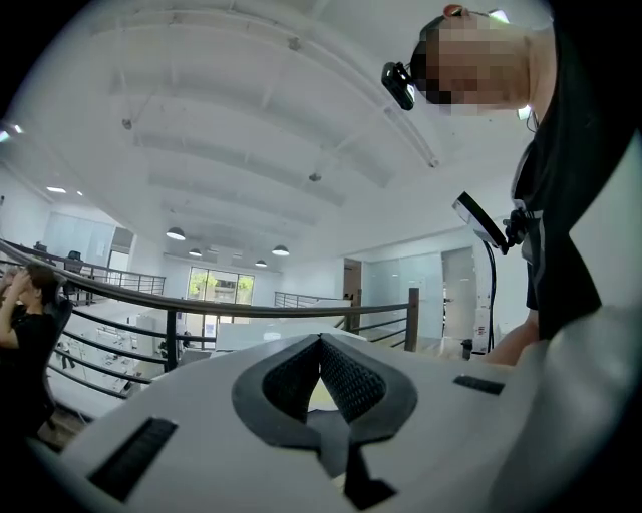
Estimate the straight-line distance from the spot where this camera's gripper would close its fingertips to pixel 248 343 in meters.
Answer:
0.363

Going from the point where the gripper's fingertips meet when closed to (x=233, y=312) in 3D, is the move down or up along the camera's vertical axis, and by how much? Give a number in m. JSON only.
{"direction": "down", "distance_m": 0.355}

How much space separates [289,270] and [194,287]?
4.466 metres

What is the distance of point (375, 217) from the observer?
3.463 meters

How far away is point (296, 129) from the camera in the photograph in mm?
2140

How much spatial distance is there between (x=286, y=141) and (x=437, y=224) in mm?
3283

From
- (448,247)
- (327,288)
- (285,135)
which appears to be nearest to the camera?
(285,135)

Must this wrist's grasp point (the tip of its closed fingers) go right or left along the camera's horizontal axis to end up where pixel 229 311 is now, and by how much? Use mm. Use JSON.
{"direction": "left", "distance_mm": 693}

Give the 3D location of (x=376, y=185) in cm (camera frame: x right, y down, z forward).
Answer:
(139.7, -182.7, 353.0)

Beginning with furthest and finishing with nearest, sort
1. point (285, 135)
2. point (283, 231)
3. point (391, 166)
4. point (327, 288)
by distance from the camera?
point (283, 231), point (327, 288), point (391, 166), point (285, 135)

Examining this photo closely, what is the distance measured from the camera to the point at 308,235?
5831 millimetres

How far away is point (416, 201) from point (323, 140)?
85.51 inches

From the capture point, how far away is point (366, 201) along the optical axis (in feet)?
12.357

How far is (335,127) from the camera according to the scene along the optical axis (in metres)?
2.178

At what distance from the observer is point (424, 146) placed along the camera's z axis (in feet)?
6.443

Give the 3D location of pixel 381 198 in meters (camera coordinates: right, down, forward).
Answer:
(1.446, -1.416, 3.389)

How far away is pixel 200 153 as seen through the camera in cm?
247.4

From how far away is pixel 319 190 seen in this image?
4030 mm

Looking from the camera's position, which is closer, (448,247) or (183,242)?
(448,247)

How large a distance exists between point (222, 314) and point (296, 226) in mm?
5283

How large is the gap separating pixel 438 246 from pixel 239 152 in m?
5.673

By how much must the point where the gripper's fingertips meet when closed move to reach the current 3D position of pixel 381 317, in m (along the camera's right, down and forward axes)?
(2.075, 2.036, 4.766)

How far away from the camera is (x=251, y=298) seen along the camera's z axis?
6526 mm

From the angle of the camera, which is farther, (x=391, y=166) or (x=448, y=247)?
(x=448, y=247)

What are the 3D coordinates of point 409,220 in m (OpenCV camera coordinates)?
(1.765, -0.733, 2.753)

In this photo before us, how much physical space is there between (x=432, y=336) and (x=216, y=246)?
8.727 meters

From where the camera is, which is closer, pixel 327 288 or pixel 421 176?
pixel 421 176
